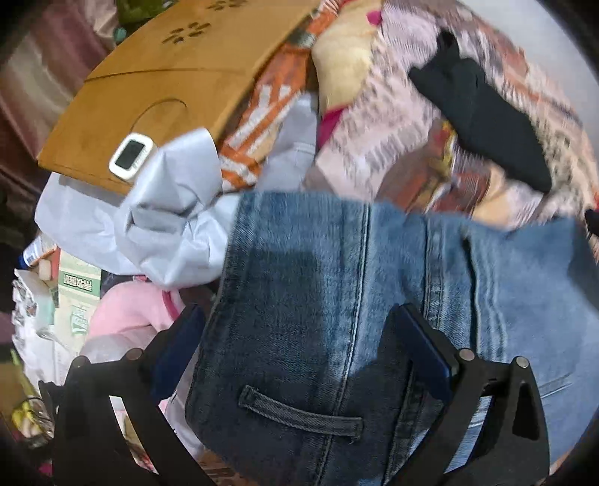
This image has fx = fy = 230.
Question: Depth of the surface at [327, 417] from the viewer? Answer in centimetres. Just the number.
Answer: 8.2

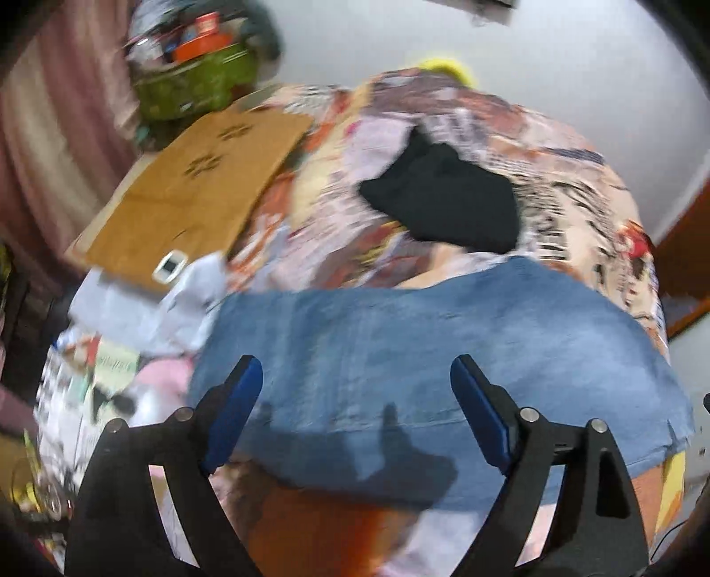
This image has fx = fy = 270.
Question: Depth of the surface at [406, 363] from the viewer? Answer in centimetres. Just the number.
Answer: 21.8

